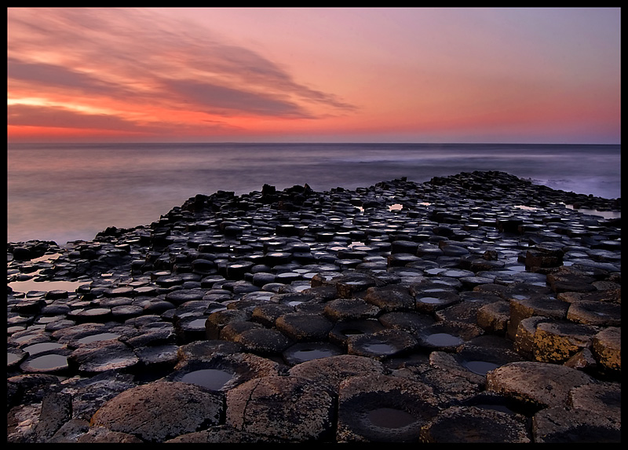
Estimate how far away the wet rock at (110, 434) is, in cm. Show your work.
Opposite edges: (77, 440), (142, 440)
True size ≈ 29.5 cm
Size in pixels = 142 − 77 = 65 px
Focal length ≈ 460 px
Depth = focal length × true size / size in pixels = 460 × 29.5 / 65 = 208.8 cm
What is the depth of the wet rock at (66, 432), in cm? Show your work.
Opposite edges: (48, 442), (89, 423)
True size ≈ 23.1 cm
Size in pixels = √((89 − 48)² + (442 − 423)²) = 45 px
Depth = focal length × true size / size in pixels = 460 × 23.1 / 45 = 236.1 cm
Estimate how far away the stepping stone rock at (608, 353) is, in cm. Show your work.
Opposite edges: (609, 326), (609, 372)
True size ≈ 26.6 cm
Size in pixels = 372 − 326 = 46 px
Depth = focal length × true size / size in pixels = 460 × 26.6 / 46 = 266.0 cm
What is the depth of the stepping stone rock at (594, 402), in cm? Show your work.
Opposite edges: (569, 402), (621, 402)
True size ≈ 25.7 cm
Size in pixels = 621 − 569 = 52 px
Depth = focal length × true size / size in pixels = 460 × 25.7 / 52 = 227.3 cm
